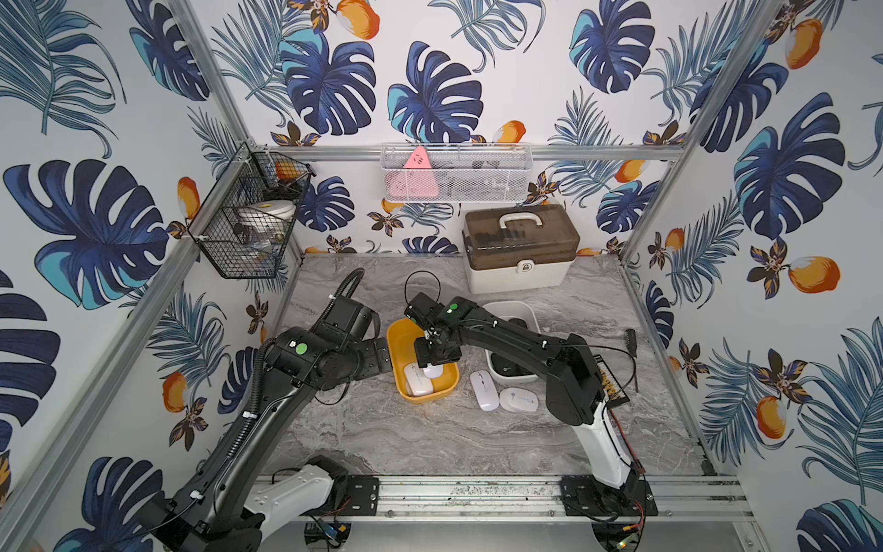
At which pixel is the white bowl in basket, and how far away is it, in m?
(284, 209), 0.837 m
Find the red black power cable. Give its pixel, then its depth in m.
(641, 467), 0.797 m
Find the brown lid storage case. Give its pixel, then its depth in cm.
(533, 245), 96.8 cm
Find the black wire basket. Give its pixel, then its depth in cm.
(246, 223), 82.1 cm
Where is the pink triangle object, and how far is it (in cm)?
(417, 181), 88.7 cm
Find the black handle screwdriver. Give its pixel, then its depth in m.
(631, 333), 1.004 m
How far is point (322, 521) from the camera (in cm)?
73.7
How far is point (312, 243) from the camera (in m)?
1.234
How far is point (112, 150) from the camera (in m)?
0.566
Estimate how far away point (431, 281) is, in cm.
116.9
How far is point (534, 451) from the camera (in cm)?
82.8
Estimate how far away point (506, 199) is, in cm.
93.3
